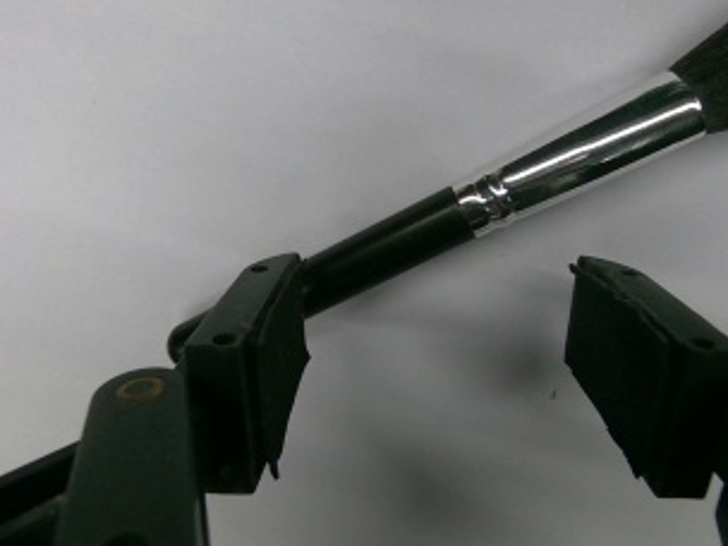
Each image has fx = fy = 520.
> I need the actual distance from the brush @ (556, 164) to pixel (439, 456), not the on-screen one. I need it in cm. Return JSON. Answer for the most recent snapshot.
{"result_cm": 7.4}
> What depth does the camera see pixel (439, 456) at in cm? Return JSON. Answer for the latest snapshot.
{"result_cm": 12.6}
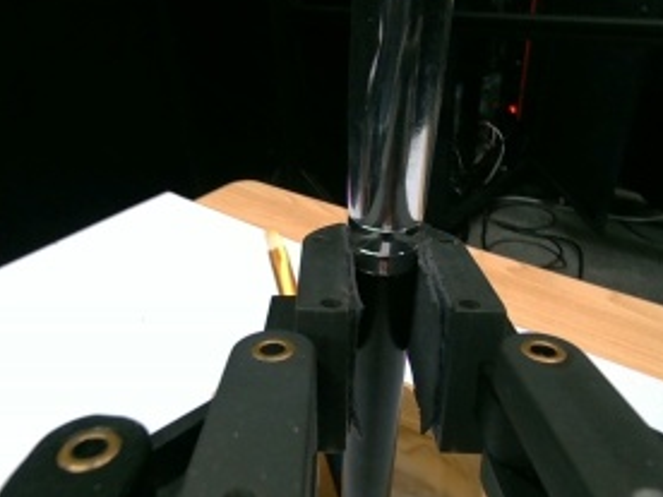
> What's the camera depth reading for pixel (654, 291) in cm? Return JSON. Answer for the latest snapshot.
{"result_cm": 144.5}
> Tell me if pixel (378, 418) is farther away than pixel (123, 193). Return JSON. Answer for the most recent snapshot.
{"result": false}
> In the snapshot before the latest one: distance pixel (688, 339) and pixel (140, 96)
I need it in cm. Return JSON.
{"result_cm": 11.9}
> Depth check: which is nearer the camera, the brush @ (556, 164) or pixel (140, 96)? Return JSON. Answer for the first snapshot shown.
{"result": "brush @ (556, 164)"}
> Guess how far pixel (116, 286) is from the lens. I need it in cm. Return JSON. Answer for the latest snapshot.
{"result_cm": 39.0}
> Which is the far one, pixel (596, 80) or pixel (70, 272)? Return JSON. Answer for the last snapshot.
{"result": "pixel (596, 80)"}
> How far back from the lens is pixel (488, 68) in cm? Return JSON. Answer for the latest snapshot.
{"result_cm": 180.1}
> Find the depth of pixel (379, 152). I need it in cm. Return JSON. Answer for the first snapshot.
{"result_cm": 11.4}
